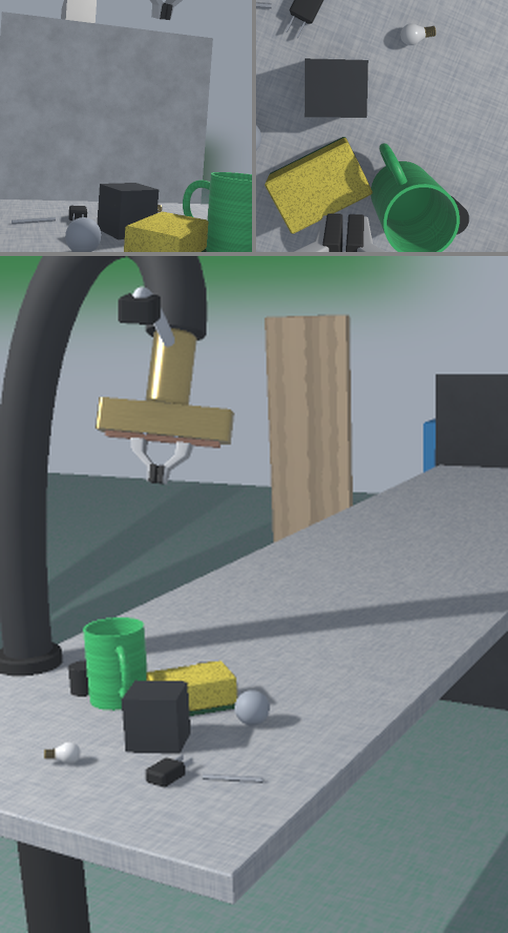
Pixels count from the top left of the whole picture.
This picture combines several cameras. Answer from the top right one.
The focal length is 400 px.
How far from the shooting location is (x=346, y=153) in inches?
16.41

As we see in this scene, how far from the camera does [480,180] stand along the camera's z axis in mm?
489

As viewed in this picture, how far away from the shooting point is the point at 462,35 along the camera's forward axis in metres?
0.460

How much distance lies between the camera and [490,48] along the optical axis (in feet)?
1.534

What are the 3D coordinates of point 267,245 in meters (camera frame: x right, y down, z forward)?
(-0.131, 0.137, 0.459)

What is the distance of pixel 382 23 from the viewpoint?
444 millimetres

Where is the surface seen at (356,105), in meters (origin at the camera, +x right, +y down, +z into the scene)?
(-0.025, -0.019, 0.390)

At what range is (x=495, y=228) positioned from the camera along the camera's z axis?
1.642 ft

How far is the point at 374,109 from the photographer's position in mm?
456

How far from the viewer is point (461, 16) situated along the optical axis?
457 mm
